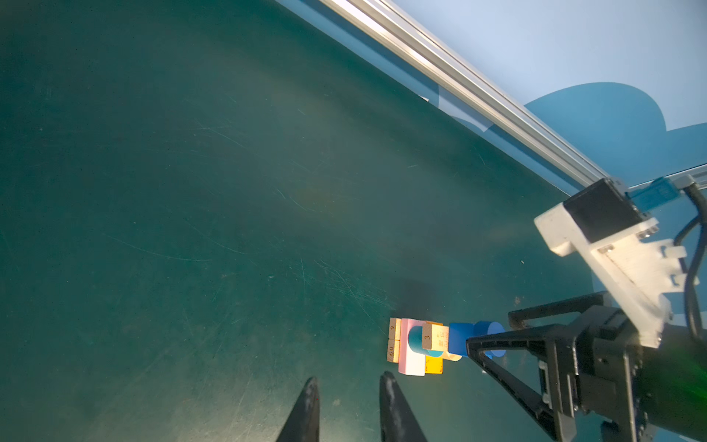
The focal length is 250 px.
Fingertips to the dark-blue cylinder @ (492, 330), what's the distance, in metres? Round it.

0.20

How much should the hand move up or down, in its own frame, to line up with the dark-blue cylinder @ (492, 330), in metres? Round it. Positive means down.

0.09

